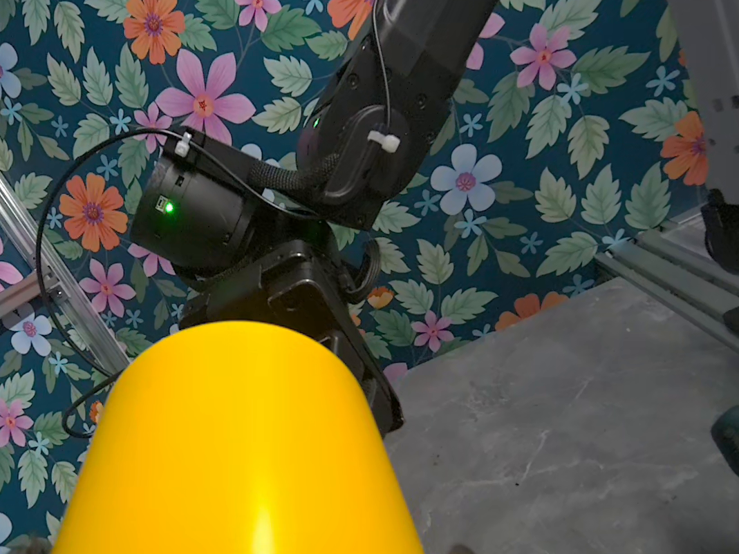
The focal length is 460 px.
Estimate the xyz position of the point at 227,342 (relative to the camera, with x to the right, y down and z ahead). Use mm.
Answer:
(-34, 15, 105)

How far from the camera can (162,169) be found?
227mm

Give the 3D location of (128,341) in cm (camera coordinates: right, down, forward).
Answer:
(-42.6, 10.6, 74.3)

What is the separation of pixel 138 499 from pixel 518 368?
0.57 meters

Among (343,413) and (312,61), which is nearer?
(343,413)

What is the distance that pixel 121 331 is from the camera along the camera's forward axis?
2.421ft

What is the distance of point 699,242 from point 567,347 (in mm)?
196

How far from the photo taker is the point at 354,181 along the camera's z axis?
25.1 centimetres

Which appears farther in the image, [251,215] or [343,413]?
[251,215]

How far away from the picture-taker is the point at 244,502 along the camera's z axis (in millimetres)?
72

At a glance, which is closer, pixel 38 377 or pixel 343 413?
pixel 343 413

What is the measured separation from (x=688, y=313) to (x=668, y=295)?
4.2 centimetres

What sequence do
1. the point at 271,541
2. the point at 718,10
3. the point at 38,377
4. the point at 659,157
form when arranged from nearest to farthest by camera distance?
the point at 271,541
the point at 718,10
the point at 38,377
the point at 659,157

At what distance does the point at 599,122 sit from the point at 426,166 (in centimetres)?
20.4

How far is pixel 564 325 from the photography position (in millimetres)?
634

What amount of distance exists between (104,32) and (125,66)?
51mm

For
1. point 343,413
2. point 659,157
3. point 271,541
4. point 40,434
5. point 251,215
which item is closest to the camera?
point 271,541

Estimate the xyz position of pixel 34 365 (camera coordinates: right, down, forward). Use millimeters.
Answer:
(-501, 123, 590)

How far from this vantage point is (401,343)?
76.8cm

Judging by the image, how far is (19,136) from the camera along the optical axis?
0.64m

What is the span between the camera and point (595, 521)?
400 mm

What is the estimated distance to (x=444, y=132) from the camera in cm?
68.0

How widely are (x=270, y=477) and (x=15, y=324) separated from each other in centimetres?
72.5
